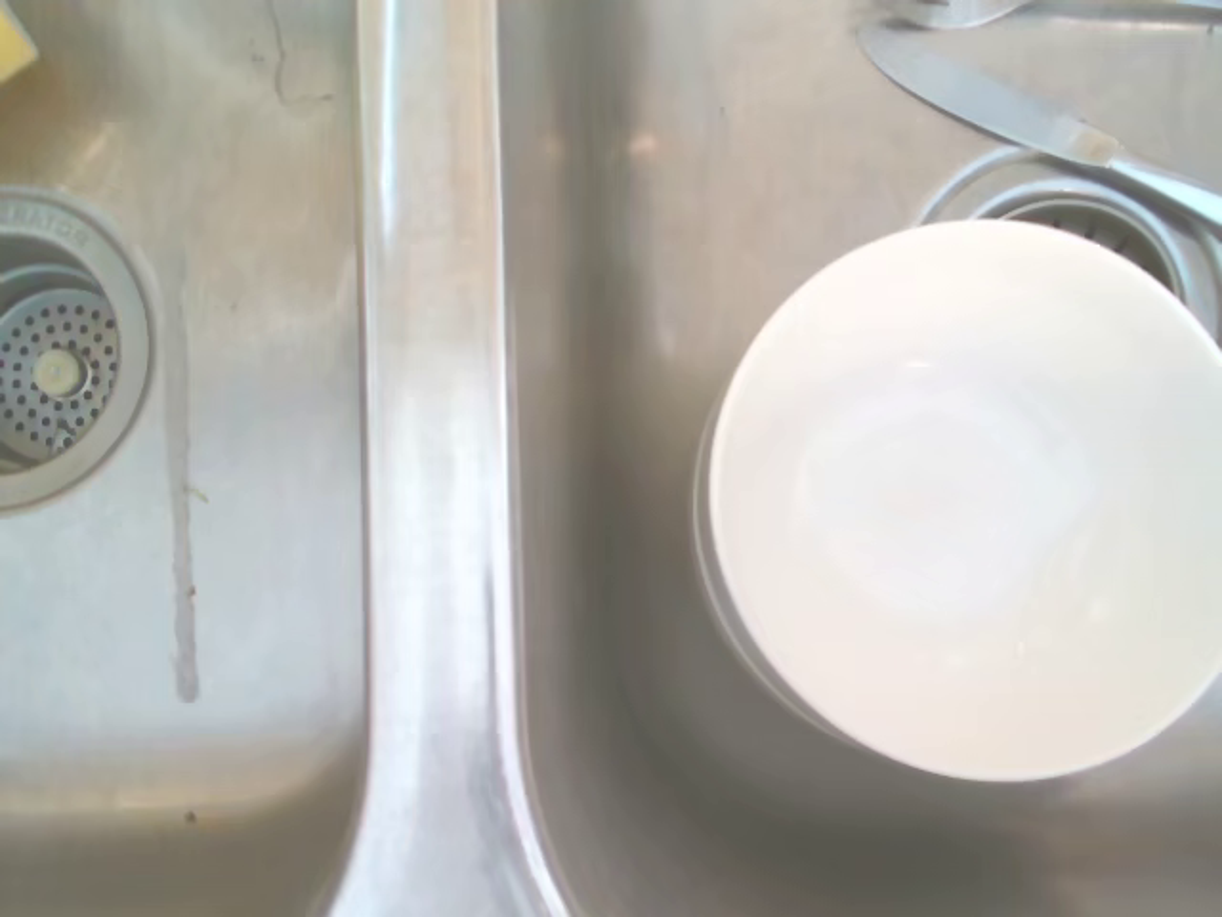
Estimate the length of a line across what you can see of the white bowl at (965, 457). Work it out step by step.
Actual size ≈ 15.0 cm
Opposite edges: (964, 224), (964, 776)
Size in pixels = 776 − 224 = 552 px
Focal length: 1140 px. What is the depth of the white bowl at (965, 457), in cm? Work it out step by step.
Distance from the camera = focal length × actual size ÷ size in pixels = 1140 × 15.0 ÷ 552 = 31.0 cm
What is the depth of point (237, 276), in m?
0.43
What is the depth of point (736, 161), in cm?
42.8
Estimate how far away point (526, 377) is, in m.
0.24
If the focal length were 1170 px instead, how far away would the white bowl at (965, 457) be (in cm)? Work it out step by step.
Distance from the camera = focal length × actual size ÷ size in pixels = 1170 × 15.0 ÷ 552 = 31.8 cm
